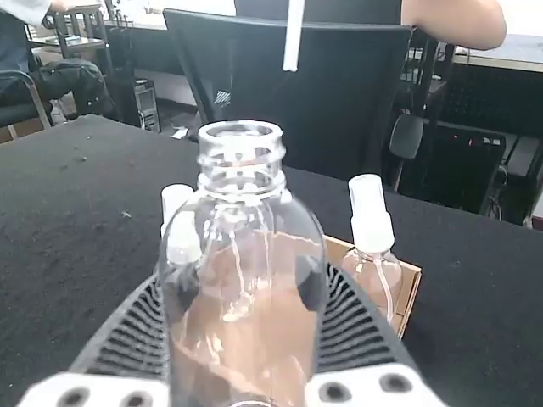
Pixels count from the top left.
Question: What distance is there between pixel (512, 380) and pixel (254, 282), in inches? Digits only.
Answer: 10.4

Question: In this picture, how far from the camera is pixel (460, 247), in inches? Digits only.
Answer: 15.2

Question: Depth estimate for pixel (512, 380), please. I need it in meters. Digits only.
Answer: 0.267

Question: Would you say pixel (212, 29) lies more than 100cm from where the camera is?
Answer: no

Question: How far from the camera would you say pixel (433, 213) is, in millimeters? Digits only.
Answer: 435

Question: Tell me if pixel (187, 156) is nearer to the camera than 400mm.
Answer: no

